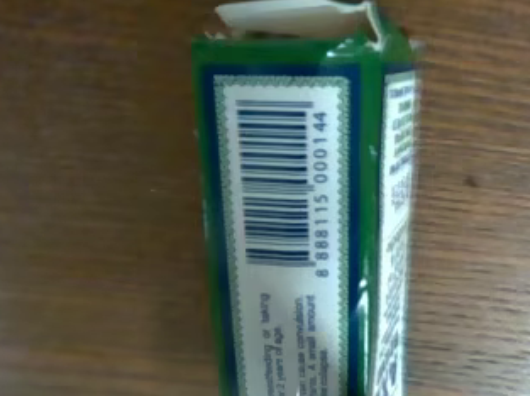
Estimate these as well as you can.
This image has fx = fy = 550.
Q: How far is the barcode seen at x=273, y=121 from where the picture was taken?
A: 7.5 cm
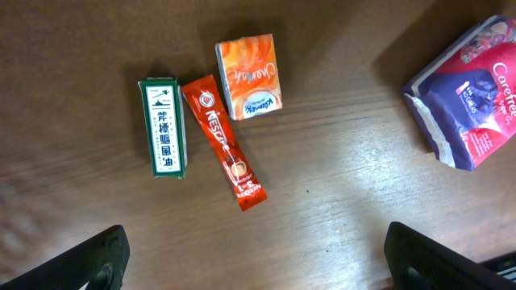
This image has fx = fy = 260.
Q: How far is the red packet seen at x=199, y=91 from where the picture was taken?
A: 25.9 cm
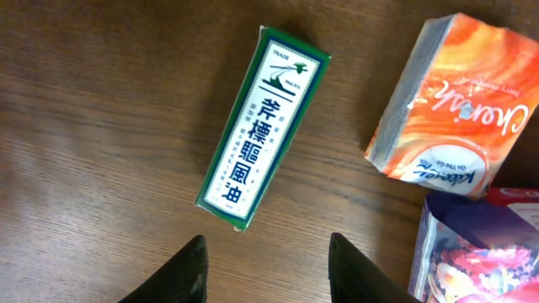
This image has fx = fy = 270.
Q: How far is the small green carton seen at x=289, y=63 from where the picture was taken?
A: 11.9 cm
